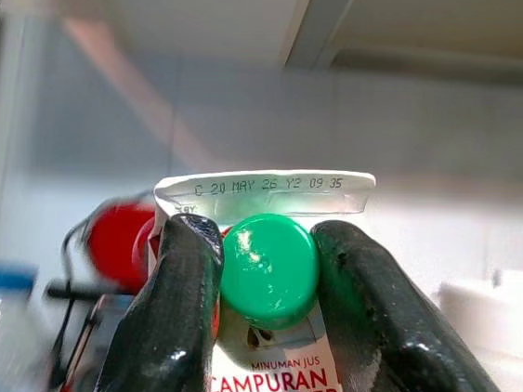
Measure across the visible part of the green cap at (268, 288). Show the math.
Actual size ≈ 2.8 cm
Opposite edges: (266, 329), (273, 214)
Size in pixels = √((273 - 266)² + (329 - 214)²) = 115 px
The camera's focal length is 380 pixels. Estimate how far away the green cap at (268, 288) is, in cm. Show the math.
Distance from the camera = focal length · actual size / size in pixels = 380 · 2.8 / 115 = 9.3 cm
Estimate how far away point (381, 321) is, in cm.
6.0
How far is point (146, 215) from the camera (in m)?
0.425
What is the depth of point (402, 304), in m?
0.061
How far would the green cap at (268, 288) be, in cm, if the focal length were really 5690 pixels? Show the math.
Distance from the camera = focal length · actual size / size in pixels = 5690 · 2.8 / 115 = 138.5 cm
